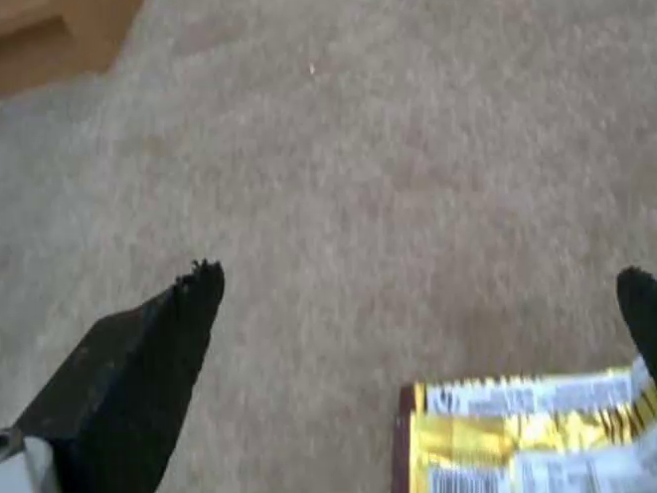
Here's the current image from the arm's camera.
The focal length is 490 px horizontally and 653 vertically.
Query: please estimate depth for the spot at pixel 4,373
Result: 40.2cm
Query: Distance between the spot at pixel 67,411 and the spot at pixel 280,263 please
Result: 27.6cm
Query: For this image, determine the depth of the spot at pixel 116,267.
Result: 41.8cm
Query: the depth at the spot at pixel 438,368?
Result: 27.0cm
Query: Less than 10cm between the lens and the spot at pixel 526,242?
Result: no
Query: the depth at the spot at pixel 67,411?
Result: 7.8cm
